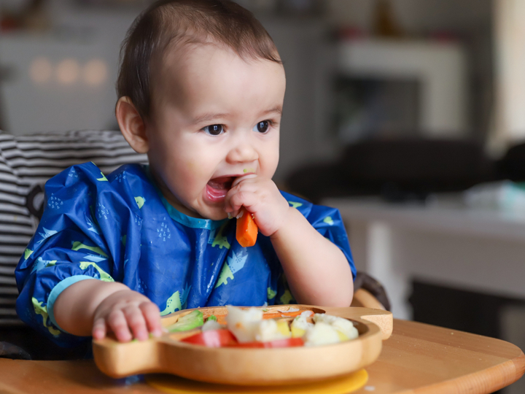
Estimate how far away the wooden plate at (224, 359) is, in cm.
60.5
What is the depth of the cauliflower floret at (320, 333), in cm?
62.4
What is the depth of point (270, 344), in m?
0.620
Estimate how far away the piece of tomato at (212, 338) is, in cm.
62.8
